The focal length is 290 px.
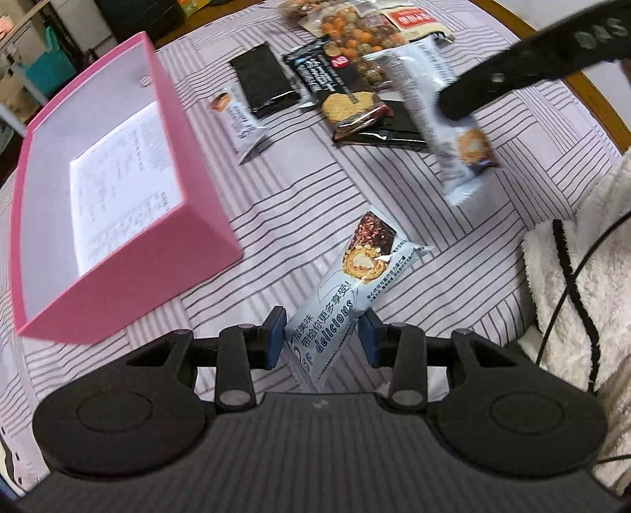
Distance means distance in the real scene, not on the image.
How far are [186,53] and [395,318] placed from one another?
485mm

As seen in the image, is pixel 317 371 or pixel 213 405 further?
pixel 317 371

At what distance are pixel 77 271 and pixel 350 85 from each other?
0.369 metres

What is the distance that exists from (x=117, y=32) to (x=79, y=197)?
1.311 m

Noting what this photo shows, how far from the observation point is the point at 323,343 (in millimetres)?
136

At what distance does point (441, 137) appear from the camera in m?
0.139

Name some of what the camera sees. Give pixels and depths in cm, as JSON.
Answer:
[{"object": "pink box", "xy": [129, 272], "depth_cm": 16.9}, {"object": "striped cloth", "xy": [300, 190], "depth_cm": 27.0}]

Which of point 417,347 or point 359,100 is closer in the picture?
point 417,347

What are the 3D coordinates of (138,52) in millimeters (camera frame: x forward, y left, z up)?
(257, 224, 237)

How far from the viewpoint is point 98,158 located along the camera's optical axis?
31.2 centimetres

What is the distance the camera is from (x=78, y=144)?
304 millimetres

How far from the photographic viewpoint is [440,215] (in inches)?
9.68

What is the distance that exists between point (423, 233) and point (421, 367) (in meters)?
0.185

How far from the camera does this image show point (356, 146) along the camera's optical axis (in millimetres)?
281

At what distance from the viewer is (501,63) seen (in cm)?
8.8

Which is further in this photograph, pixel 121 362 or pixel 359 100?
pixel 359 100

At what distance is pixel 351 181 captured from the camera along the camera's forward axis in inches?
10.60

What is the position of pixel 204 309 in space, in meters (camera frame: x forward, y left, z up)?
(0.239, 0.100, -0.058)
